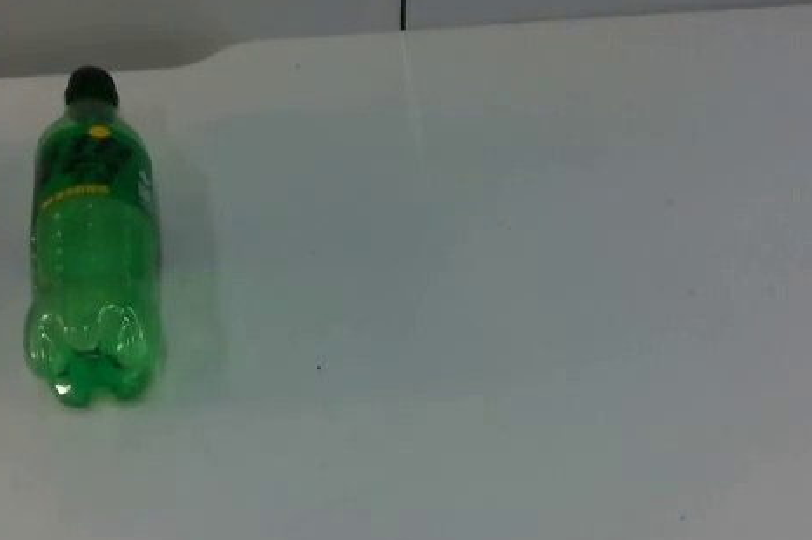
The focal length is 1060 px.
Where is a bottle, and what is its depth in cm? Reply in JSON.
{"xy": [93, 328], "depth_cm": 48.9}
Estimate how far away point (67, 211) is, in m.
0.529
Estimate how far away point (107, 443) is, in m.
0.502
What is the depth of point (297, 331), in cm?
54.5
